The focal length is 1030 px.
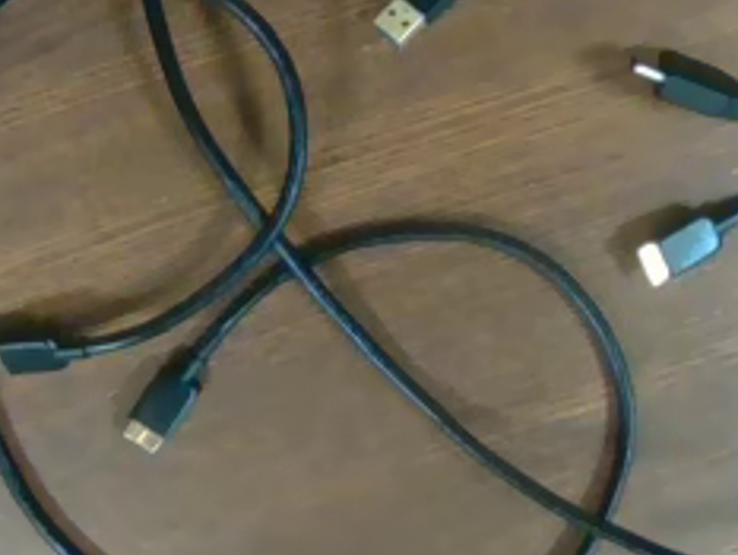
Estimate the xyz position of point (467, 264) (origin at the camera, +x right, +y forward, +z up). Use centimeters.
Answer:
(3.3, 34.1, 0.4)

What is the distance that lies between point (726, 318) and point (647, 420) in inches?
1.70

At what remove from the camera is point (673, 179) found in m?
0.338

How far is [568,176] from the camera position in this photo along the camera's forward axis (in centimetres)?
33.9

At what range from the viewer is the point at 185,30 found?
13.36 inches

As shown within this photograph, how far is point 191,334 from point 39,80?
9.5 cm

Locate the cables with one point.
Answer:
(286, 252)

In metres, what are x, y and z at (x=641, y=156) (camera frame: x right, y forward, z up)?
(0.091, 0.338, 0.040)

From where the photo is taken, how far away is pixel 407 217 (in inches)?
13.39

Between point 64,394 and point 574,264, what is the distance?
0.174m

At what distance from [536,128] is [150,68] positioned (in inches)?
4.99

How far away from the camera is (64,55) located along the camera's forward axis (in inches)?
13.38

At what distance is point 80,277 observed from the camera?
34.2cm

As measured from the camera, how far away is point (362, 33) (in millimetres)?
338

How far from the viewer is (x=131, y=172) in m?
0.341
